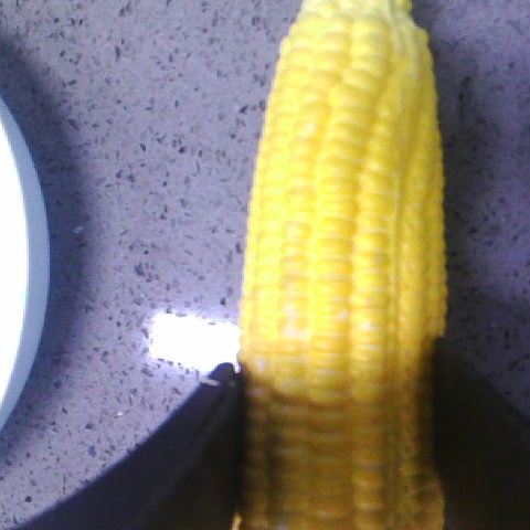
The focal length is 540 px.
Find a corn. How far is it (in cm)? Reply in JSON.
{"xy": [342, 300], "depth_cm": 10.7}
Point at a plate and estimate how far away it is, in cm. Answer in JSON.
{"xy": [14, 223], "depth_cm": 15.3}
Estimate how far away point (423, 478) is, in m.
0.095
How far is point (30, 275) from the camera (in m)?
0.153
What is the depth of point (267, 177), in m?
0.117
